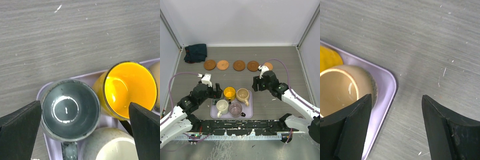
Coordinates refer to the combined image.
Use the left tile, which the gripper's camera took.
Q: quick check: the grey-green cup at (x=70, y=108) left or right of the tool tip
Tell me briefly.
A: Left!
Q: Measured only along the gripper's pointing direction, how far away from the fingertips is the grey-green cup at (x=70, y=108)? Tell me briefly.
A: That'd be 0.064 m.
